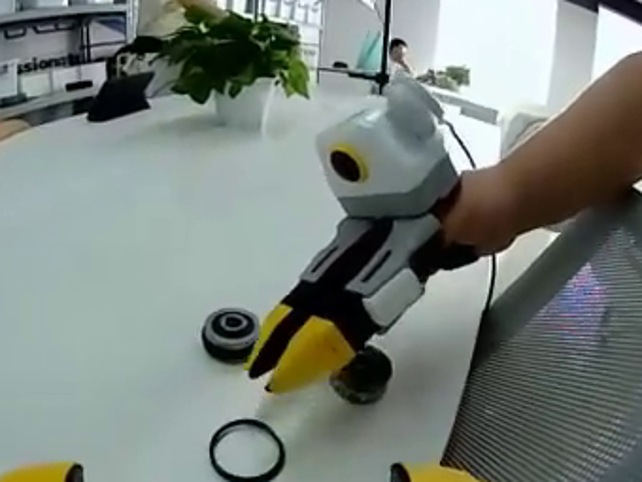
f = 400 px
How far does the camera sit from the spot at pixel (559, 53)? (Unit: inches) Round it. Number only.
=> 149
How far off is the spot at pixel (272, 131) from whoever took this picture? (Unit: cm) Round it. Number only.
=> 93
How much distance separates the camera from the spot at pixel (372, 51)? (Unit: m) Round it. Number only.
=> 1.99
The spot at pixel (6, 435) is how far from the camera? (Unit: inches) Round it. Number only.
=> 7
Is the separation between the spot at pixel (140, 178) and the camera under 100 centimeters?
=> yes
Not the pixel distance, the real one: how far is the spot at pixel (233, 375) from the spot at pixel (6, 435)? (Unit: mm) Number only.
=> 165
